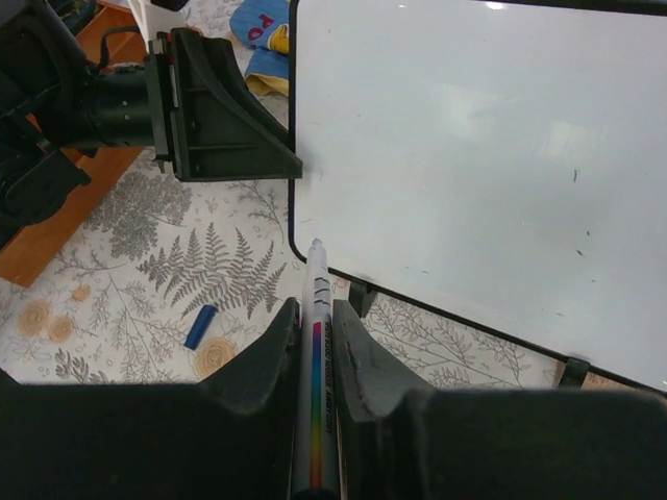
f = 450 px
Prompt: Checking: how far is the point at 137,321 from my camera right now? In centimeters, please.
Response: 41.9

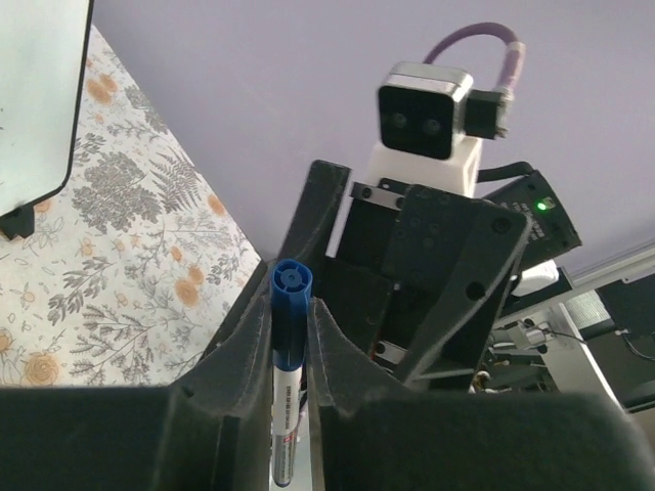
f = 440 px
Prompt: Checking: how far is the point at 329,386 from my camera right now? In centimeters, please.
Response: 7.6

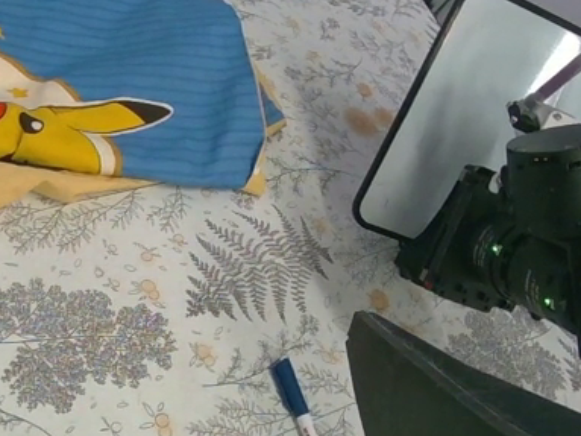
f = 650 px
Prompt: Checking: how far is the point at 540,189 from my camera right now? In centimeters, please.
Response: 40.1

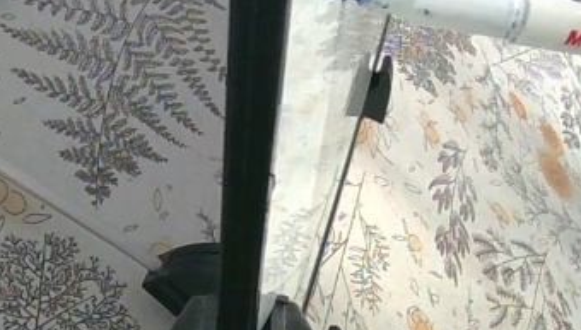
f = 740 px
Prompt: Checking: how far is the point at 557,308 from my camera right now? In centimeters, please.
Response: 42.0

